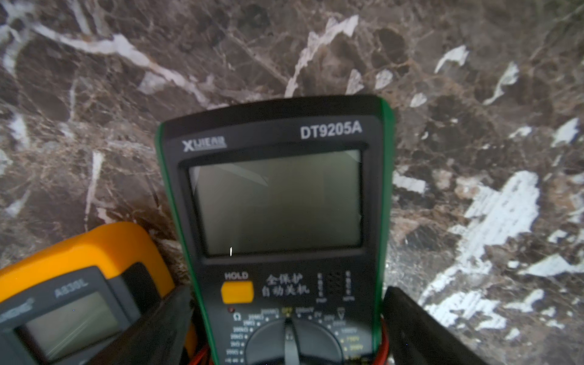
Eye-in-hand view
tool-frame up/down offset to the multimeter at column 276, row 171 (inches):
up: 2.3
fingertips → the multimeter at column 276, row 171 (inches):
2.3
